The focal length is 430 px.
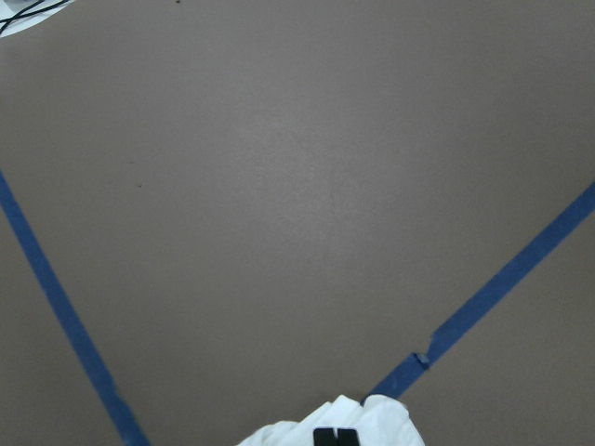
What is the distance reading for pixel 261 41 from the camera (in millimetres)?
317

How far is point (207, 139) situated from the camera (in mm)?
283

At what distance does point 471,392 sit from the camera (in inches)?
7.58

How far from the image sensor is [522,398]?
0.189 metres

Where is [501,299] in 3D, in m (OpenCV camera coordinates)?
(0.099, 0.038, 0.209)

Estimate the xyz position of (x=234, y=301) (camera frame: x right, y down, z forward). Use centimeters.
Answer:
(-3.4, 4.3, 22.9)

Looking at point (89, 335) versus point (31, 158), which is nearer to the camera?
point (89, 335)

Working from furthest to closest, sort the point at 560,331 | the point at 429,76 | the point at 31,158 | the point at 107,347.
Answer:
1. the point at 31,158
2. the point at 429,76
3. the point at 107,347
4. the point at 560,331

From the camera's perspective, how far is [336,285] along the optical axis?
0.225 meters

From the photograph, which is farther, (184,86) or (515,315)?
(184,86)

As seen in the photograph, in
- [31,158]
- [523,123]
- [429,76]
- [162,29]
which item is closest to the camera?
[523,123]

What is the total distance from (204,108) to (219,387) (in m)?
0.183

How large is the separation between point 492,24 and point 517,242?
162 millimetres

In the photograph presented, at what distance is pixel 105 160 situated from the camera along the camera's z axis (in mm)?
288

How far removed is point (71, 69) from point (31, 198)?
0.117 m

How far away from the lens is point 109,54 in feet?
1.102

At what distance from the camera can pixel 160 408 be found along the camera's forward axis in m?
0.210

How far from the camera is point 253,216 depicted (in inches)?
9.90

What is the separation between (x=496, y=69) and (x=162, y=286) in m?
0.244

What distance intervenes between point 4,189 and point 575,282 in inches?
13.63

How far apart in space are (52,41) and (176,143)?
171 mm

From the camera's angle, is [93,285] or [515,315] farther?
[93,285]

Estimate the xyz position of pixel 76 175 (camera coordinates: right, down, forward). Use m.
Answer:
(-0.147, -0.031, 0.285)
